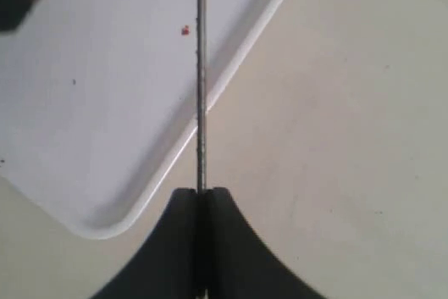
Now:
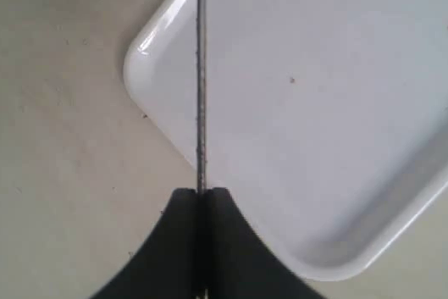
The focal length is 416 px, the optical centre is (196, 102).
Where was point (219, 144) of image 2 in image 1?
[15, 142]
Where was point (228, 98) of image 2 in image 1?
[19, 100]
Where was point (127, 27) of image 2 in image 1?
out of view
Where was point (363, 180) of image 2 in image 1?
[131, 153]
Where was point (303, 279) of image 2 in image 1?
[93, 241]
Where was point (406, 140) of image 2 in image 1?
[158, 117]
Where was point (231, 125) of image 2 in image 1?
[24, 124]
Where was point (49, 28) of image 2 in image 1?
out of view
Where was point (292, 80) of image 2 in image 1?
[72, 79]
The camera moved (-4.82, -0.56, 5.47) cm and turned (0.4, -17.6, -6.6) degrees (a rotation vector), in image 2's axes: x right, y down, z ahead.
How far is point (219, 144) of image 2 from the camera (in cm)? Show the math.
Match in image 1: (15, 142)
Lens distortion: small
Corrected for the turn = (15, 142) rotated by (-0.4, 17.6, 6.6) degrees = (149, 129)
Parallax in x = 149 − 219 = -70 px
Pixels from centre = 149 − 196 = -47 px
Depth = (focal length × move right − pixels from centre × move ahead) ÷ parallax = (416 × (-4.82) − (-47) × 5.47) ÷ (-70) = (-2005.12 − (-257.09)) ÷ (-70) = -1748.03 ÷ (-70) = 25.0 cm
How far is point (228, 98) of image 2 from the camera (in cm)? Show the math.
Match in image 1: (19, 100)
Lens distortion: small
Corrected for the turn = (19, 100) rotated by (-0.4, 17.6, 6.6) degrees = (157, 91)
Parallax in x = 157 − 228 = -71 px
Pixels from centre = 157 − 196 = -39 px
Depth = (focal length × move right − pixels from centre × move ahead) ÷ parallax = (416 × (-4.82) − (-39) × 5.47) ÷ (-71) = (-2005.12 − (-213.33)) ÷ (-71) = -1791.79 ÷ (-71) = 25.2 cm
